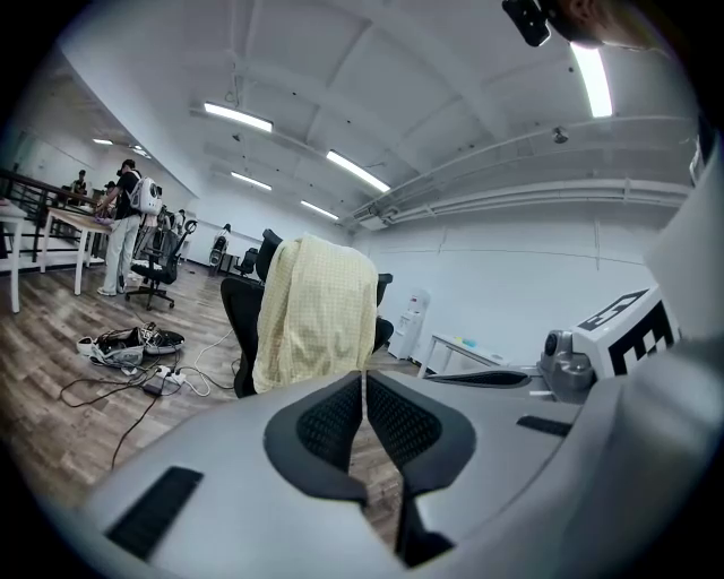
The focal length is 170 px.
If I drew a straight line from the yellow garment at pixel <316, 312> to the chair at pixel <240, 318>, how long would it be?
0.36 metres

How much distance separates the camera from the yellow garment at pixel <316, 312>?
0.22 metres

Is the distance from the camera to the chair at pixel <240, 318> greater than the distance to the spot at <445, 366>?
no

I want to know how far the spot at <304, 174> is from the camera.
3.95 metres

Is it more than 1 metre from the camera to the spot at <468, 206>?
yes

